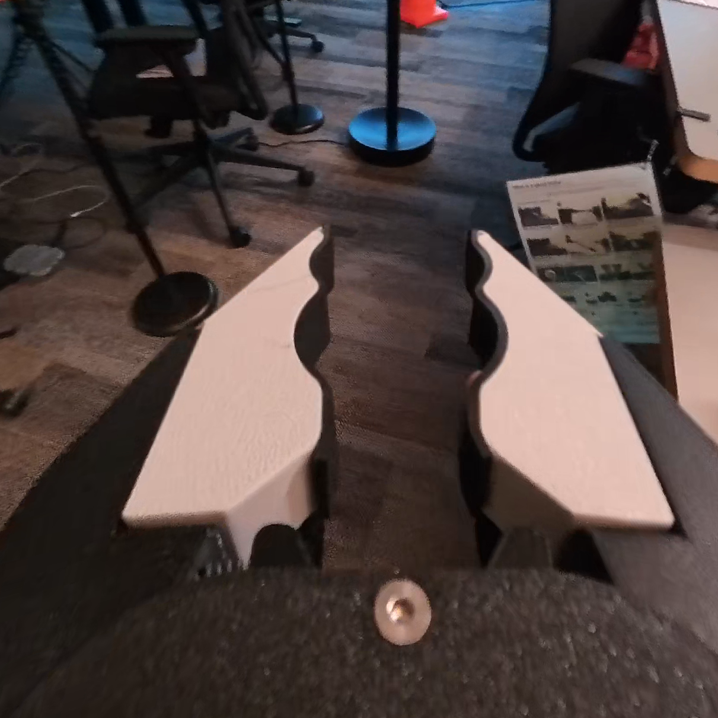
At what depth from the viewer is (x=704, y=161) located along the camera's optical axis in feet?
1.842

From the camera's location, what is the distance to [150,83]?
4.390 feet

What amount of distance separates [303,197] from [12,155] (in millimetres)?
1289

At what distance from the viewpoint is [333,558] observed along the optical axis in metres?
1.117

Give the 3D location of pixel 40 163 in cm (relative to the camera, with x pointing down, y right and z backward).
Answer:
(-83.6, -131.8, -201.5)

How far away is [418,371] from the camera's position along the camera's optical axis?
1345 millimetres

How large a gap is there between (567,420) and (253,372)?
5.3 centimetres

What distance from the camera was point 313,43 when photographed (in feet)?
8.204

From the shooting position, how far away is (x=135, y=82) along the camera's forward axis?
4.423 feet

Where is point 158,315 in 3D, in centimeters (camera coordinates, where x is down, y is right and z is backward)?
(-14.7, -58.5, -147.9)

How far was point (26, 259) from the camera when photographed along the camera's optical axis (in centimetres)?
160.8

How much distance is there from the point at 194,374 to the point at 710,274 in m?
0.721

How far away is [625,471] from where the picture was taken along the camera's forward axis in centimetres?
6.8

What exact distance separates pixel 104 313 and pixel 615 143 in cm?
152.3

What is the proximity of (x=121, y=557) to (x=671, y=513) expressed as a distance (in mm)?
70

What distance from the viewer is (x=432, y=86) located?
2.255m

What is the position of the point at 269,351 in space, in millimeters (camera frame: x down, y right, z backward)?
(-2, -16, -91)
